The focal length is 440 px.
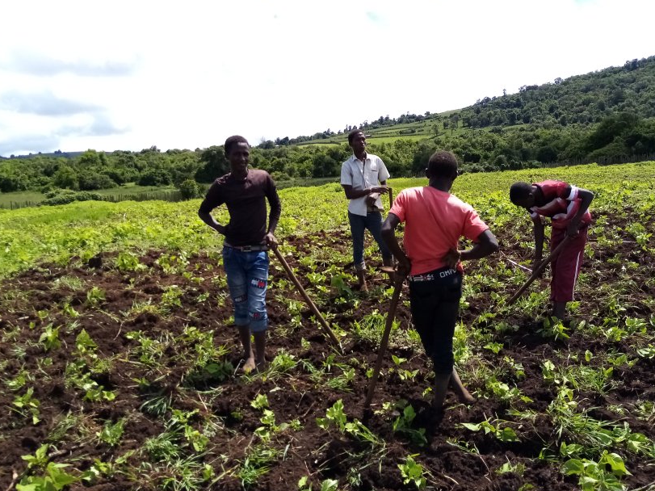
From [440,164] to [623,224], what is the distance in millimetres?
7426

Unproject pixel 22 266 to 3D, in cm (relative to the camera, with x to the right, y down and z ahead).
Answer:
(-533, 36, 778)

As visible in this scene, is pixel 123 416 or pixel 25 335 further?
pixel 25 335

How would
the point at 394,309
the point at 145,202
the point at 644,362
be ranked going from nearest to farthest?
the point at 394,309, the point at 644,362, the point at 145,202

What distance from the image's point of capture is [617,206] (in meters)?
10.4

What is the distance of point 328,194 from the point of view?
23.7 m

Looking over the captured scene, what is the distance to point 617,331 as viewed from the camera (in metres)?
4.52

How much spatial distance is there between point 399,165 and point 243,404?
60.9 meters

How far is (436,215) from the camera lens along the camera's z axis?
321 cm

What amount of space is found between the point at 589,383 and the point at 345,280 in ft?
11.6

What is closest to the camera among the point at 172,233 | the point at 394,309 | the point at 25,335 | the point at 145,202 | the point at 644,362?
the point at 394,309

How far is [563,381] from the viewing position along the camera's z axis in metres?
3.94

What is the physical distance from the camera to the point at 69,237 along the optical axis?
959cm

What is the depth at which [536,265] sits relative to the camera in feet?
17.1

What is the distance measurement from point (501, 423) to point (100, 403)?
3421 mm

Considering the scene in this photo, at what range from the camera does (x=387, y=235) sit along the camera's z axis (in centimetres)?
315

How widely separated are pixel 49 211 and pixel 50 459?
21.6 meters

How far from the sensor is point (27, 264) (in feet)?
25.7

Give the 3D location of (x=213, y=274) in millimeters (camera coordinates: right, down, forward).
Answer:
(-1818, 470, 7105)

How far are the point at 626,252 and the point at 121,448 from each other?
24.5 feet

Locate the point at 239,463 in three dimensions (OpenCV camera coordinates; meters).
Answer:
(-0.64, 1.58, 3.22)

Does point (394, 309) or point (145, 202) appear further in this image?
point (145, 202)

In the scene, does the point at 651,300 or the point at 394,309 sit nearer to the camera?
the point at 394,309
